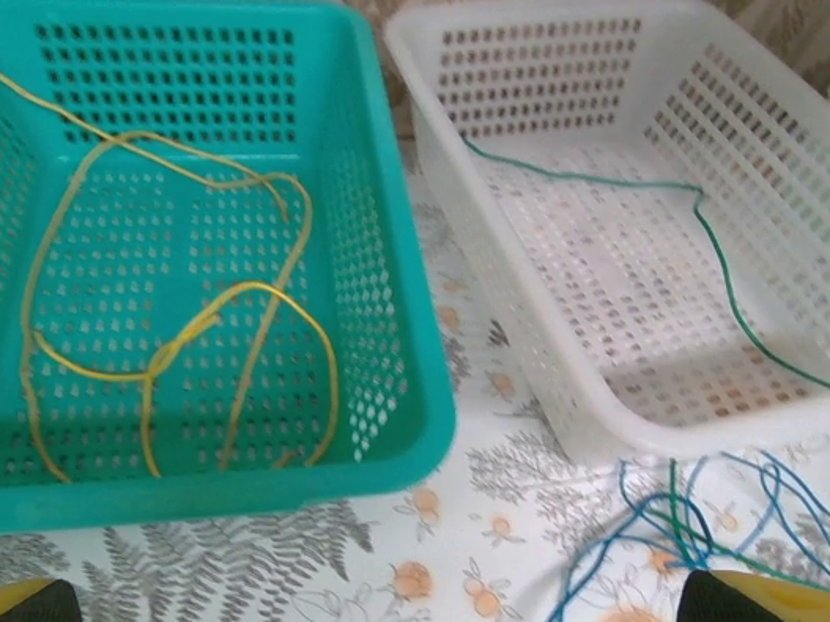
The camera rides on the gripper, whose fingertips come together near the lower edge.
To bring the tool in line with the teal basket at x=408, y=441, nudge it right.
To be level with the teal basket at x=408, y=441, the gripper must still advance 14.1 cm.
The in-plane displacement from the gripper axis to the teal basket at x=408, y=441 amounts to 1.5 cm to the right and 5.8 cm down.
